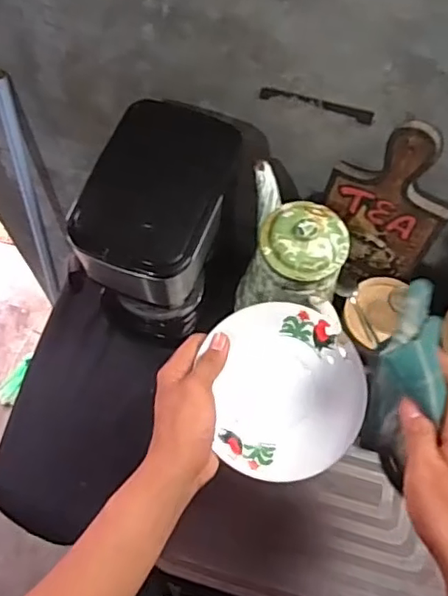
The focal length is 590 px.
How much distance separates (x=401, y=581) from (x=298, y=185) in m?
0.482

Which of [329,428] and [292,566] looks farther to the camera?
[292,566]

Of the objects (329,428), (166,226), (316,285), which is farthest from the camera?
(316,285)

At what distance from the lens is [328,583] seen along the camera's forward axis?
2.271 ft

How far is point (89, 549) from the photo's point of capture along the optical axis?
41.9 centimetres

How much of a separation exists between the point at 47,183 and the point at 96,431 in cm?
39.7

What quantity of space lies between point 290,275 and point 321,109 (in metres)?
0.184

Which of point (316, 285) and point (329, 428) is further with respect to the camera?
point (316, 285)

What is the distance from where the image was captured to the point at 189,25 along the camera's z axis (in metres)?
0.578

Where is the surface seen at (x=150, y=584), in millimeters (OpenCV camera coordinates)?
(-75, 284, 583)

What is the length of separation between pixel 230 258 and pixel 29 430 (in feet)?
1.151

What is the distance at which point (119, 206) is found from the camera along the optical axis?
57.1 cm

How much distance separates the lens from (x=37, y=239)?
0.992m

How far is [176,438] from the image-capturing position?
0.450m

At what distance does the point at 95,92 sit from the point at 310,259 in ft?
1.083

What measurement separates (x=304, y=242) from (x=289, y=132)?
14.3 centimetres

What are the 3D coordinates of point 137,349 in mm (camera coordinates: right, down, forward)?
(-119, 68, 787)

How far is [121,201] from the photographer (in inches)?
22.47

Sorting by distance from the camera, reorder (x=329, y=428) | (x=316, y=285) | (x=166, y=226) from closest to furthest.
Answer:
(x=329, y=428), (x=166, y=226), (x=316, y=285)

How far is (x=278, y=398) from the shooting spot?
1.698 ft

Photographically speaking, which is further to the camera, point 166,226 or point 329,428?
point 166,226

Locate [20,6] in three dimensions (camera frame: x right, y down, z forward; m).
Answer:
(-0.214, -0.304, 0.596)

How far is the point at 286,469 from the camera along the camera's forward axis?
1.633ft
